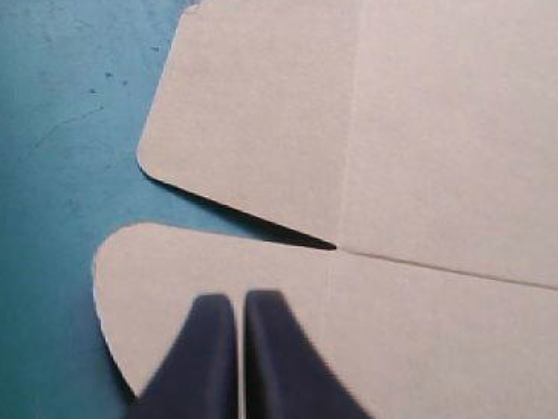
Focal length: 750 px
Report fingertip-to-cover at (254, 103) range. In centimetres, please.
26.0 centimetres in a straight line.

